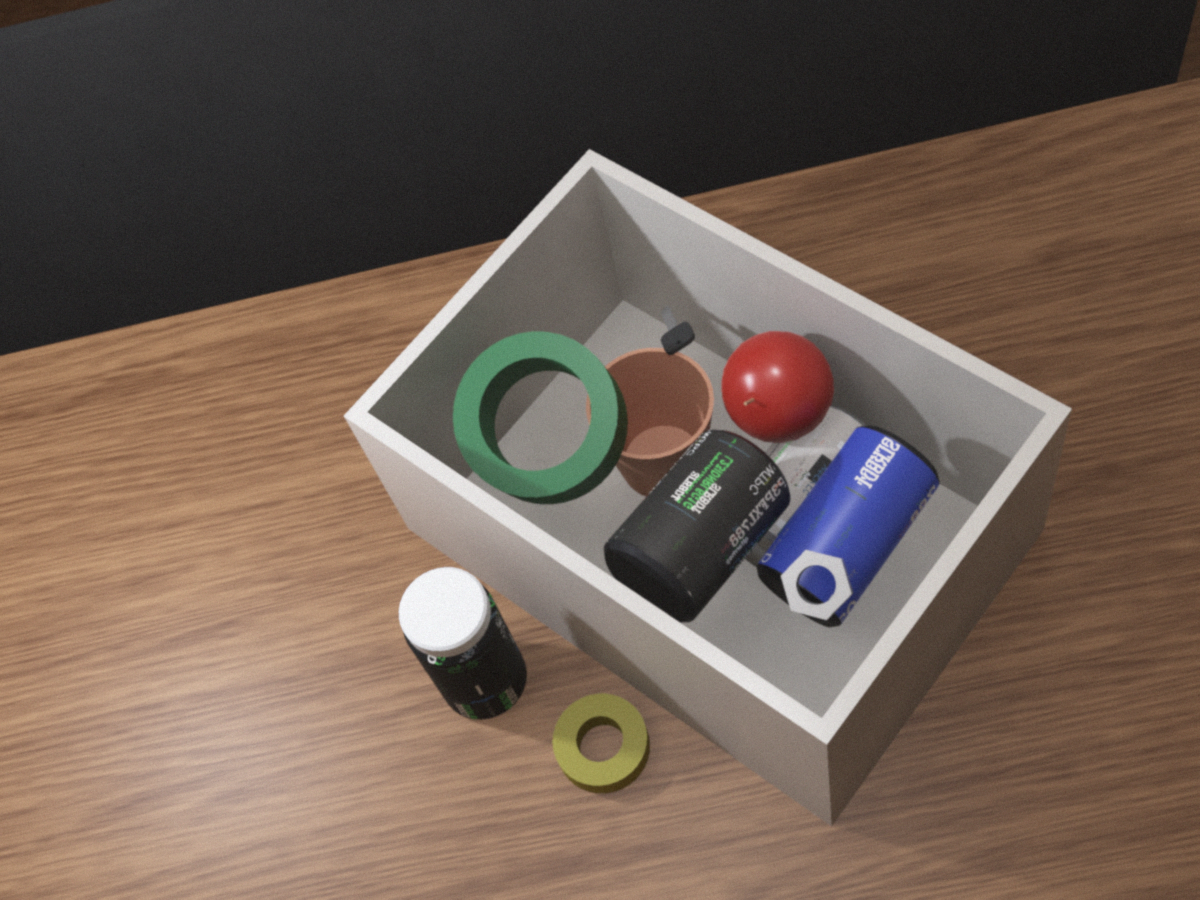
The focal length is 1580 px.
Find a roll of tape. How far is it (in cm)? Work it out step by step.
Location: (492, 387)
Endpoints: (478, 357), (602, 481)
Size in the image = sqrt((602 - 478)**2 + (481 - 357)**2) = 175 px
Real size ~ 11.8 cm
Depth = focal length * real size / size in the image = 1580 * 11.8 / 175 = 106.5 cm
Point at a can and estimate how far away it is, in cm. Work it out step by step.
Location: (853, 517)
Endpoints: (807, 495), (890, 553)
Size in the image = sqrt((890 - 807)**2 + (553 - 495)**2) = 101 px
Real size ~ 6.5 cm
Depth = focal length * real size / size in the image = 1580 * 6.5 / 101 = 101.7 cm
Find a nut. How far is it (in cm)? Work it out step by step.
Location: (795, 591)
Endpoints: (781, 575), (852, 593)
Size in the image = sqrt((852 - 781)**2 + (593 - 575)**2) = 73 px
Real size ~ 4.4 cm
Depth = focal length * real size / size in the image = 1580 * 4.4 / 73 = 95.2 cm
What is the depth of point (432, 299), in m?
1.277
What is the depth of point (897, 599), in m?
1.093
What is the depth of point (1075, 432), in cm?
113.8
